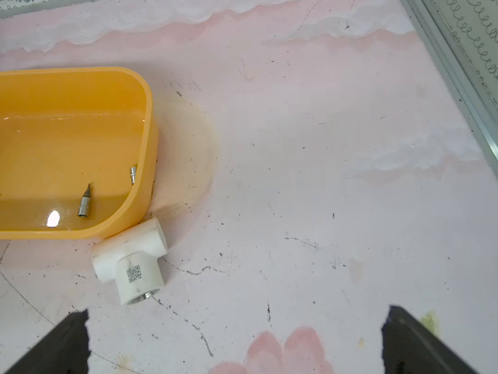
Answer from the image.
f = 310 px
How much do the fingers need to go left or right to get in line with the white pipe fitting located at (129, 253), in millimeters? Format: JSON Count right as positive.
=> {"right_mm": -91}
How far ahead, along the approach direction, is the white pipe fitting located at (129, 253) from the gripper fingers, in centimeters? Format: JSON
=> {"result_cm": 14.1}
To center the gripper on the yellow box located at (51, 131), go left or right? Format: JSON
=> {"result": "left"}
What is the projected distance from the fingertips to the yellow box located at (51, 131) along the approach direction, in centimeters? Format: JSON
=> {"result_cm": 27.4}
